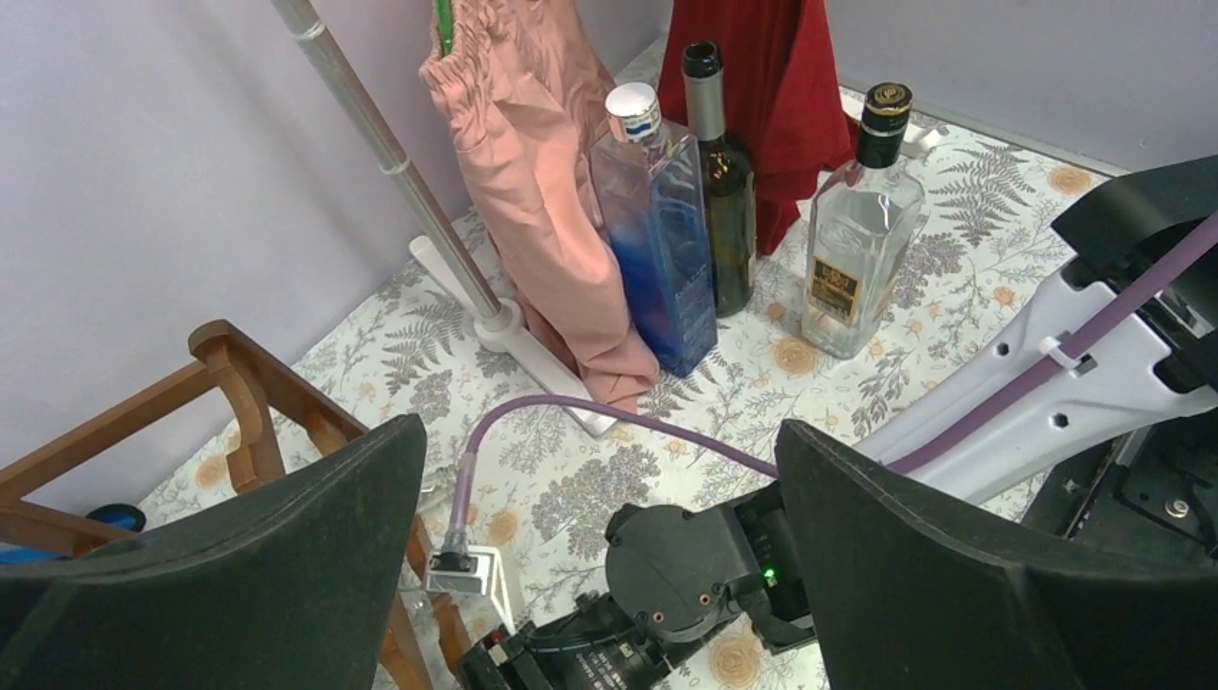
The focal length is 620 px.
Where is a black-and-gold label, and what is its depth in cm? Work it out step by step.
Pixel: (830, 286)
Opposite edges: (811, 281), (857, 305)
Size in pixels = sqrt((857 - 811)**2 + (305 - 281)**2) = 52 px
Physical size ~ 4.4 cm
Distance from the camera = focal length * physical size / size in pixels = 620 * 4.4 / 52 = 52.5 cm
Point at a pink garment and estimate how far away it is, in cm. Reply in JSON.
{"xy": [522, 82], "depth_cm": 43.8}
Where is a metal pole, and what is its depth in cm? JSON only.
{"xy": [323, 42], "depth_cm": 40.0}
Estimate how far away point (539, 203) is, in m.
0.39
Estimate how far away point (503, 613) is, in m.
0.34
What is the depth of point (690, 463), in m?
0.59
